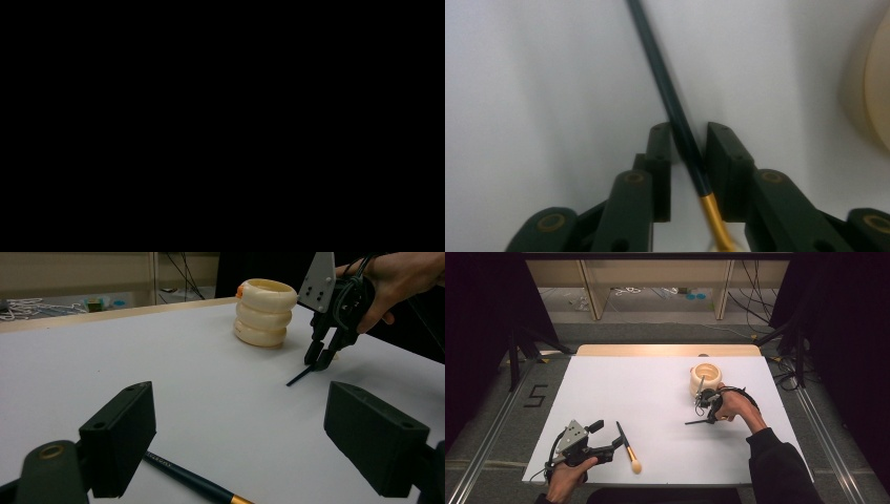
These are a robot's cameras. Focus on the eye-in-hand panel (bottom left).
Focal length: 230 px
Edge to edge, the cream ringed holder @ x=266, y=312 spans 9.9 centimetres.
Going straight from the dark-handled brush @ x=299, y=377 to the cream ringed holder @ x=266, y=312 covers 11.9 centimetres.
